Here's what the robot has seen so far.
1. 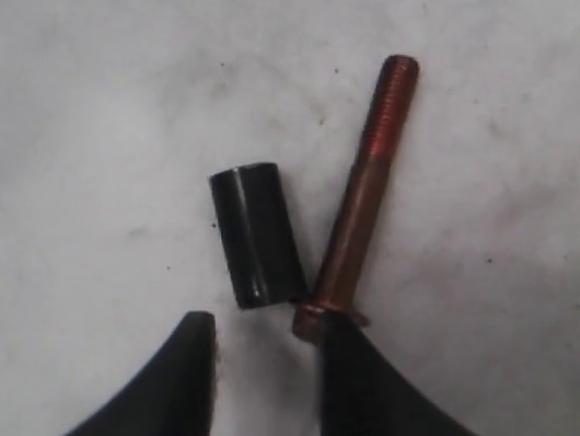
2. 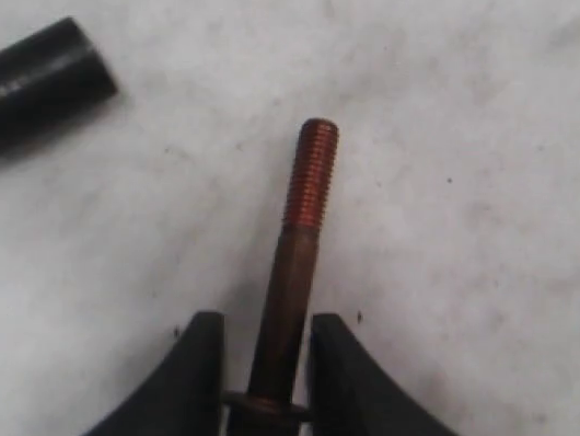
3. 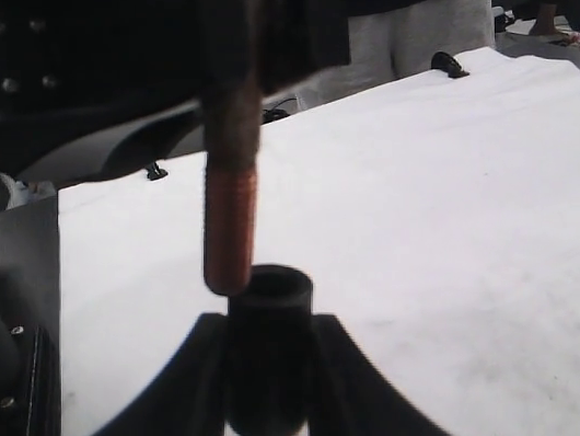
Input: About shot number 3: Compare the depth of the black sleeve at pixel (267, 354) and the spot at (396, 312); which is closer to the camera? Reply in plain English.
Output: That would be the black sleeve at pixel (267, 354).
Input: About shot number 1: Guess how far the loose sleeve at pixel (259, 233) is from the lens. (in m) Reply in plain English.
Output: I'd estimate 0.126 m.
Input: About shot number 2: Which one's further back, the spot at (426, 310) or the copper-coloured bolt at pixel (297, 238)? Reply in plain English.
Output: The spot at (426, 310), I'd say.
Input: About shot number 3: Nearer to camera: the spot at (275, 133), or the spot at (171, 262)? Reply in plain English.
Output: The spot at (171, 262) is nearer.
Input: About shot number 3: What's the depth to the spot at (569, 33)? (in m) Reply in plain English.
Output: It's about 2.756 m away.
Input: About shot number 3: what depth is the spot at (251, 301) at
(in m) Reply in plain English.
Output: About 0.106 m.
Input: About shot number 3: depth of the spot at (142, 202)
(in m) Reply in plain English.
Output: About 0.570 m from the camera.
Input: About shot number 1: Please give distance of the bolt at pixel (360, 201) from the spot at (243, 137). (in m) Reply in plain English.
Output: My estimate is 0.036 m.
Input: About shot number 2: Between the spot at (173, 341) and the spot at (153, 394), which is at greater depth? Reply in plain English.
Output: The spot at (173, 341) is further away.
